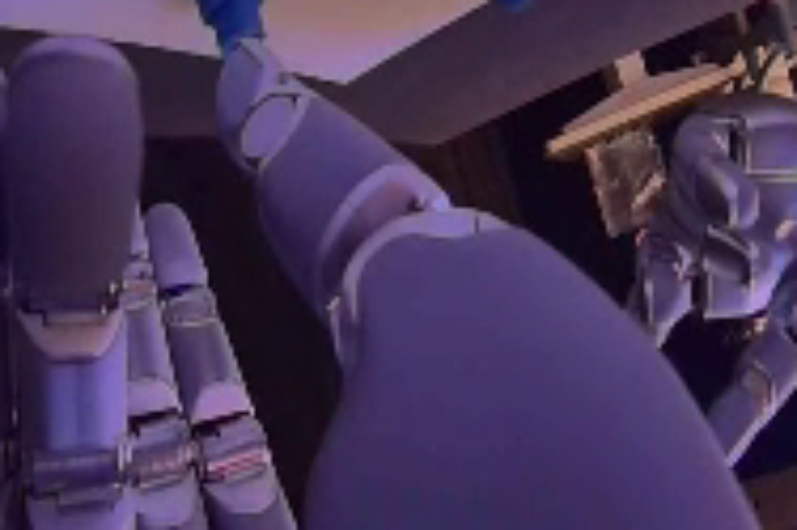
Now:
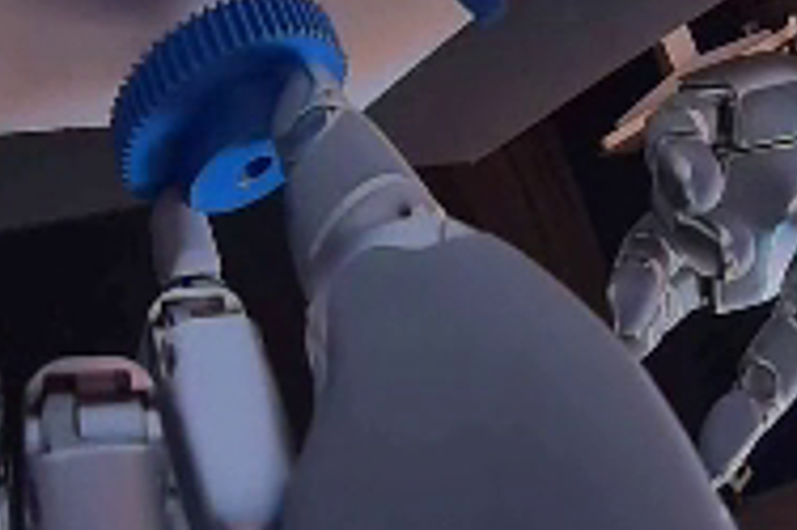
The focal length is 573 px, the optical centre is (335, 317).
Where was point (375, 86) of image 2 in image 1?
[374, 55]
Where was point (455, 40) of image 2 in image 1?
[464, 20]
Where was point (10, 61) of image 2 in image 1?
out of view
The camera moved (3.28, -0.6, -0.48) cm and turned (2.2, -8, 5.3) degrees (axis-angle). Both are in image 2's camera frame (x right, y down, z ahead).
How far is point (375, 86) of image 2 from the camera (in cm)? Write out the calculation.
Match in image 1: (374, 55)
Lens distortion: too large to triangulate
Depth ≈ 30.3 cm
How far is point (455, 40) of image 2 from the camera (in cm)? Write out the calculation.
Match in image 1: (464, 20)
Lens distortion: too large to triangulate
Depth ≈ 30.7 cm
